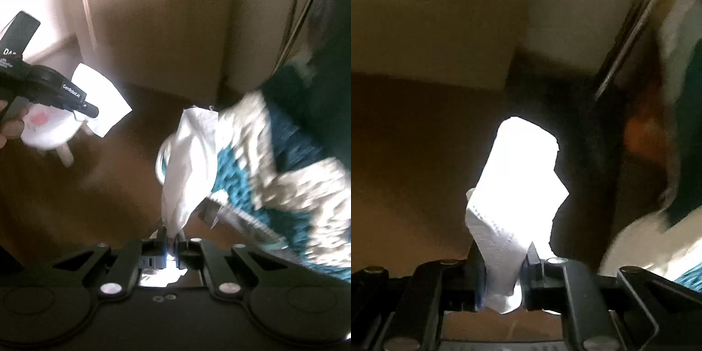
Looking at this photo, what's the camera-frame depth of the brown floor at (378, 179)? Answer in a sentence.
That's 23.3 inches.
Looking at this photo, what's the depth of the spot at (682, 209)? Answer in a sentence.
That's 11.5 inches.
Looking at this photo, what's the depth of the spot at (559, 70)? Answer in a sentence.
That's 31.3 inches.
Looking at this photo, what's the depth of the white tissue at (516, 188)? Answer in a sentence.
That's 4.2 inches.
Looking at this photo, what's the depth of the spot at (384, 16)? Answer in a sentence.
That's 23.0 inches.
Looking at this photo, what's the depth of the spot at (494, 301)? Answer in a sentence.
That's 4.6 inches.
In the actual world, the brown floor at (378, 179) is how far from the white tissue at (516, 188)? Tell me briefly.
Close to 21.8 inches.
